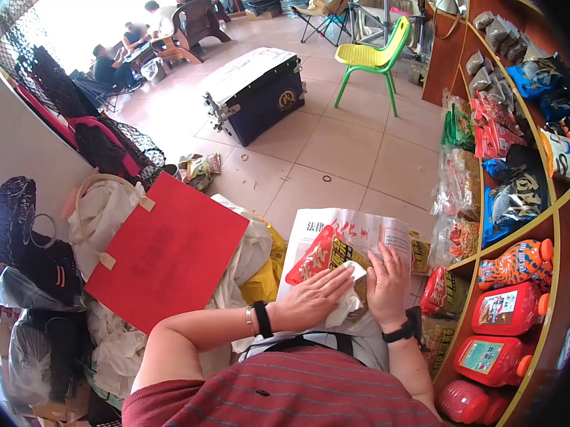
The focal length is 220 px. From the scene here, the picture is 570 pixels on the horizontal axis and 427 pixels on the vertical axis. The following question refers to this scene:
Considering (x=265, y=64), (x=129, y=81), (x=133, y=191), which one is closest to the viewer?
(x=133, y=191)

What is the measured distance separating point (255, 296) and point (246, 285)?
0.163ft

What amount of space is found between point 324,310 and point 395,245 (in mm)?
213

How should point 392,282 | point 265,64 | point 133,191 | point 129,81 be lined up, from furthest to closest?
point 129,81 → point 265,64 → point 133,191 → point 392,282

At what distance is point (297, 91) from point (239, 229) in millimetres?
938

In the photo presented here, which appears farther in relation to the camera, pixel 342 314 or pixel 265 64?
pixel 265 64

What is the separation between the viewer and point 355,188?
40.13 inches

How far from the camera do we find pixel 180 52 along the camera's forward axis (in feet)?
5.91

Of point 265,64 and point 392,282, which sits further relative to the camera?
point 265,64

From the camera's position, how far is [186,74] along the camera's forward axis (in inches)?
75.82

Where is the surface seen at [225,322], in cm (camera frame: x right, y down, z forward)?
(-9.9, 18.8, 33.1)

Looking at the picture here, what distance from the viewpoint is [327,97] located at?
52.05 inches

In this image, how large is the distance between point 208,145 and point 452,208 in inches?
54.16

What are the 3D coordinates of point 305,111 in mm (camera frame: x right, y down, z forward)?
(134, -634, 1264)

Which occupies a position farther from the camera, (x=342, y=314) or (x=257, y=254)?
(x=257, y=254)

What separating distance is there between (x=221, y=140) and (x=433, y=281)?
4.415 ft

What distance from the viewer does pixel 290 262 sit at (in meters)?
0.48

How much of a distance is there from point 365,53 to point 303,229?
1.17m

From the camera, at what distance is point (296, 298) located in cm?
39.2

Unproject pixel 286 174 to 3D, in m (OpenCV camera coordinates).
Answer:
(0.007, -0.197, 1.108)

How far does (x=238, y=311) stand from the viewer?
0.35 metres

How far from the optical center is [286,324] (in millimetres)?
359

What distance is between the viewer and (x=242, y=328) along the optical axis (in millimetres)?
337
